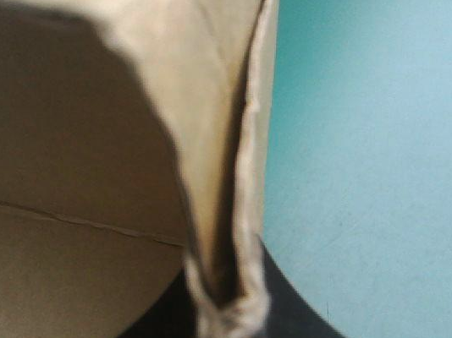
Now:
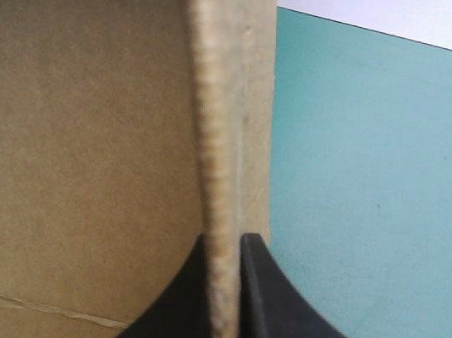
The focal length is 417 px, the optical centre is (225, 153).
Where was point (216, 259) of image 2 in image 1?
moved
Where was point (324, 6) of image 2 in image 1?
out of view
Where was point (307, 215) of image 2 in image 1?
[373, 164]
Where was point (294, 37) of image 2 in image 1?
out of view
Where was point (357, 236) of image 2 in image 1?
[450, 198]
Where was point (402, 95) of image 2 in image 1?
out of view
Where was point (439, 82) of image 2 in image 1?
out of view
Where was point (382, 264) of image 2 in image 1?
out of view
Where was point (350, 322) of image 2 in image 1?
[443, 322]
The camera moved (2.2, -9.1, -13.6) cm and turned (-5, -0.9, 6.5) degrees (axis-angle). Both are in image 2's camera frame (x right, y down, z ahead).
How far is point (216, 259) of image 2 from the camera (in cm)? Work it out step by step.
Same point in image 1: it moved, so can't triangulate
Depth by eye ≈ 10.1 cm
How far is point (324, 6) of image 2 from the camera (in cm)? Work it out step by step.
Same point in image 1: out of view, so can't triangulate
Depth by eye ≈ 52.0 cm
